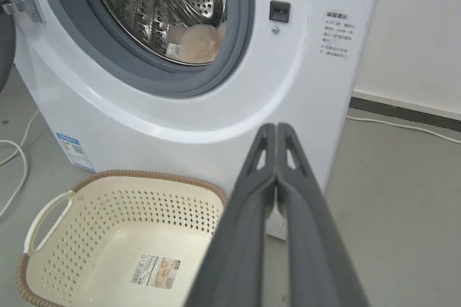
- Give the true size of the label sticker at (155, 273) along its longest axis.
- 3.2 inches
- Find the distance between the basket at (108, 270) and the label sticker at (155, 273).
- 3.6 inches
